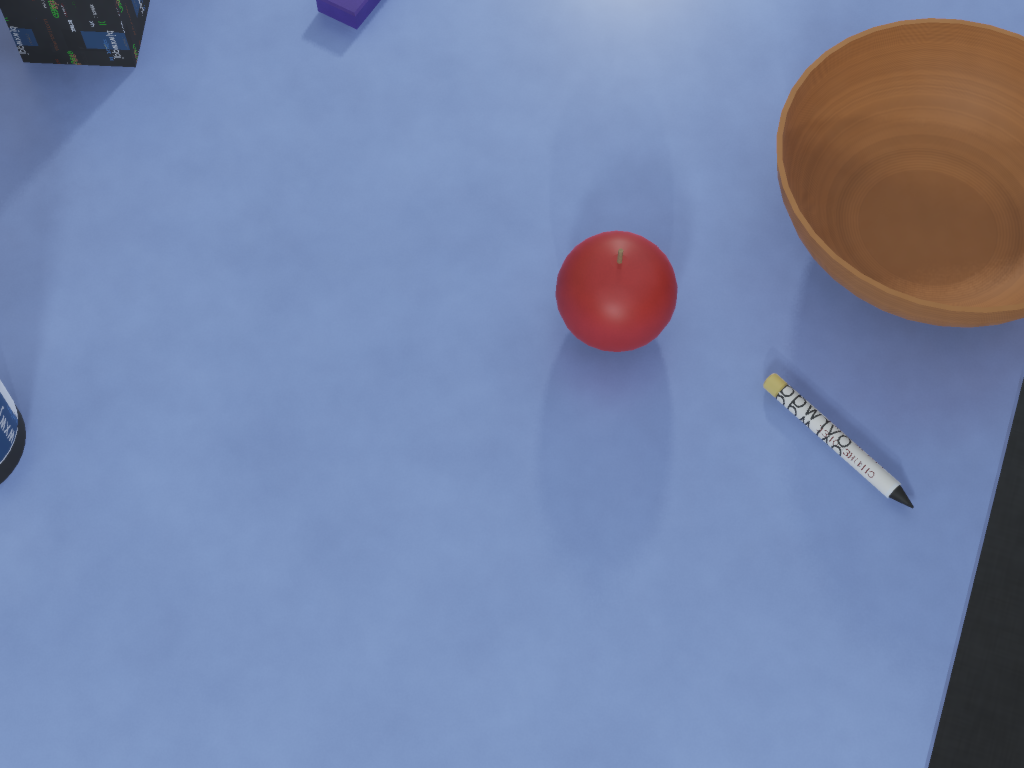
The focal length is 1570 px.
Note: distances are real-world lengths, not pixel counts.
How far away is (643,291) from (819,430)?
0.115m

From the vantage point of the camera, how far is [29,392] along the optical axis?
817mm

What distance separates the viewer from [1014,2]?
938 millimetres

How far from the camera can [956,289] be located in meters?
0.839

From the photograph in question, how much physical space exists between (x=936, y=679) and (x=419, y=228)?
0.358 m

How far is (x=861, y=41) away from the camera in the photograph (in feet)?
2.763

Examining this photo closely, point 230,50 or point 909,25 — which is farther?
point 230,50

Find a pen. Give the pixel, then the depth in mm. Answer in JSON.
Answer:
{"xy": [836, 439], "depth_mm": 793}

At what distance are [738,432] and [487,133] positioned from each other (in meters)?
0.229

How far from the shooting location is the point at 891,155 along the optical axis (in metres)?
0.878

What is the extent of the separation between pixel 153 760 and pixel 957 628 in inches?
15.15

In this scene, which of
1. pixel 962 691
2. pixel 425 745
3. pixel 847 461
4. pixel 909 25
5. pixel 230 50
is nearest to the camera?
pixel 425 745

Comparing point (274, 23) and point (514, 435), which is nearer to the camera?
point (514, 435)

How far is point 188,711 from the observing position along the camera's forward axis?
2.423 ft

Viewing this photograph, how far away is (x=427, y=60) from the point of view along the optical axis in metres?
0.919

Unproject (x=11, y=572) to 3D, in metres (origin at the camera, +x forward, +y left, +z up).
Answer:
(0.771, 0.245, -0.092)

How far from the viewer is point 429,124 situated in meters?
0.897

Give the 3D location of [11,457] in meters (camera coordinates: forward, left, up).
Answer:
(0.789, 0.251, -0.037)
